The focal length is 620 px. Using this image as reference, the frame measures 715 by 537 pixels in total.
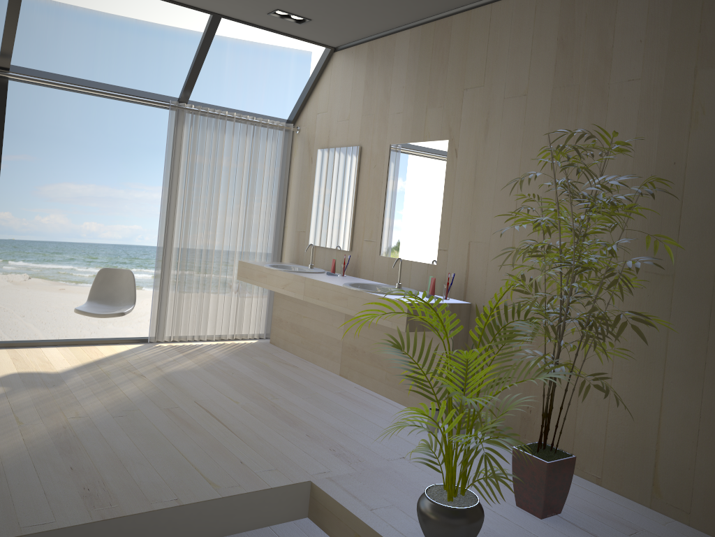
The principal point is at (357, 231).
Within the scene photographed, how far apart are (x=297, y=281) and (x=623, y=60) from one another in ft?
8.91

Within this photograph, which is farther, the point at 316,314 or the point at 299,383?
the point at 316,314

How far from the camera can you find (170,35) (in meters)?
15.0

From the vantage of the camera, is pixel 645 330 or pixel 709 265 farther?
pixel 645 330

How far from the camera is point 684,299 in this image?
288 centimetres

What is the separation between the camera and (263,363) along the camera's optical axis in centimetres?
507

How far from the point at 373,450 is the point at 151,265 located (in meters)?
12.8

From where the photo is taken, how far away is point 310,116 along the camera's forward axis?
5.82 metres

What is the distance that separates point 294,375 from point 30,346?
2.09 metres

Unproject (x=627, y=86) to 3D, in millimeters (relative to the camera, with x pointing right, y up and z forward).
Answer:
(1394, 748, 3192)

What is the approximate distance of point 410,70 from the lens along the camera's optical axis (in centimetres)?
464

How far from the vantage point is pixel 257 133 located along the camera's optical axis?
576cm

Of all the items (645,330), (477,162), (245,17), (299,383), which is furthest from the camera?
(245,17)

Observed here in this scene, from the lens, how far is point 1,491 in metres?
2.50

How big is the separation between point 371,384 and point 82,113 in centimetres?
1234

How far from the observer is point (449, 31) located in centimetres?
433

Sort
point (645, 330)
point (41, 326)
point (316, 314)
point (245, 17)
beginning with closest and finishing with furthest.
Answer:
point (645, 330) < point (245, 17) < point (316, 314) < point (41, 326)

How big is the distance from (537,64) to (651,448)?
2176mm

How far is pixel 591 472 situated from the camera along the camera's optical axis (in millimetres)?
3203

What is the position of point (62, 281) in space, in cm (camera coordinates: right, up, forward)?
(-683, -116, 1432)

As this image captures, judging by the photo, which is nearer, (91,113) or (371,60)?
(371,60)

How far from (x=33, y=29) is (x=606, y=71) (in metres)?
14.0

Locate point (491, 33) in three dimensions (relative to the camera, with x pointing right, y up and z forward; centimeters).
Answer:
(86, 128, 400)
